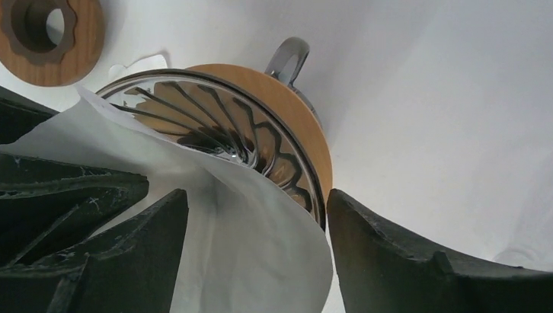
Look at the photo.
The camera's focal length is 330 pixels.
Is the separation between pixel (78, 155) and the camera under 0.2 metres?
yes
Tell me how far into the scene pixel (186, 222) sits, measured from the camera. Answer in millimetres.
Estimated at 144 millimetres.
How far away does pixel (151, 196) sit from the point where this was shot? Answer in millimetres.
Close to 145 millimetres.
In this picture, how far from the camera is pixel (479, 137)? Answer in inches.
Estimated at 10.2 inches.
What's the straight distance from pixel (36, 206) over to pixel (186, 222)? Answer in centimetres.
About 6.0 centimetres.
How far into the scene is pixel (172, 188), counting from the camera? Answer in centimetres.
14.8 centimetres or so.
